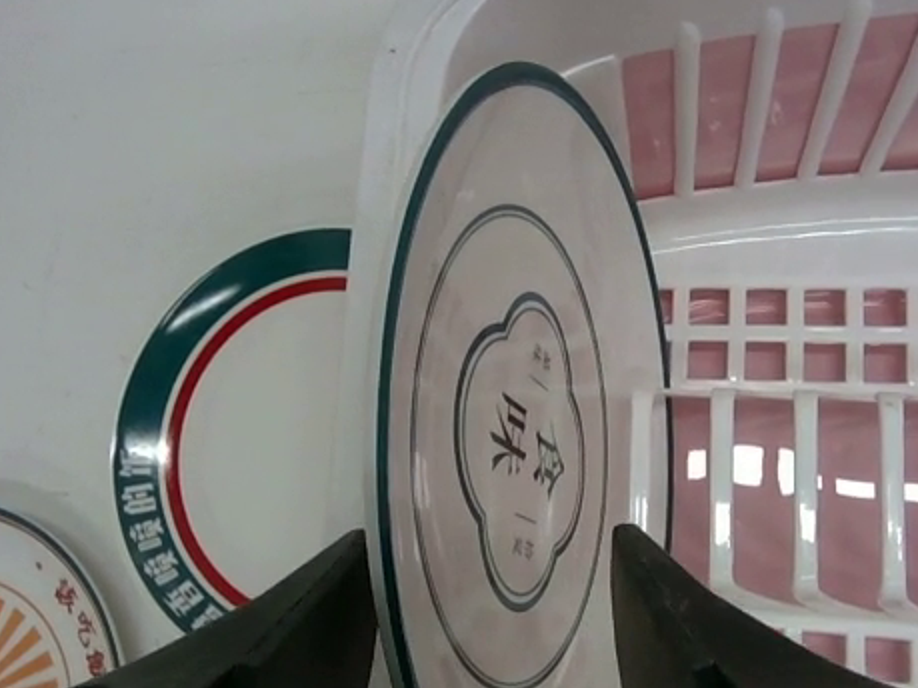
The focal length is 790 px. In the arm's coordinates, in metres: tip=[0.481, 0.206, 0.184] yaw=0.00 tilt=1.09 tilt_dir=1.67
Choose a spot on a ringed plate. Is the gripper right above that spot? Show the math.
Ringed plate: at (519, 457)
Where the gripper would land: (524, 553)
Offset right in the picture ≈ -0.001 m
Offset up in the picture ≈ 0.023 m
Picture right, in the arm's axes = (cos(yaw), sin(yaw)) = (cos(0.00), sin(0.00)) = (1.000, 0.000)
Picture up, in the arm's axes = (-sin(yaw), cos(yaw)) = (0.000, 1.000)
Move = offset right × picture right + offset up × picture up = -0.001 × (1.000, 0.000) + 0.023 × (0.000, 1.000) = (-0.001, 0.023) m
Goal = tip + move = (0.481, 0.206) + (-0.001, 0.023) = (0.480, 0.229) m
Length of the move = √((-0.001)² + 0.023²) = 0.023 m
Lined up (within 0.02 m)? 0.023 ≥ 0.02, so no
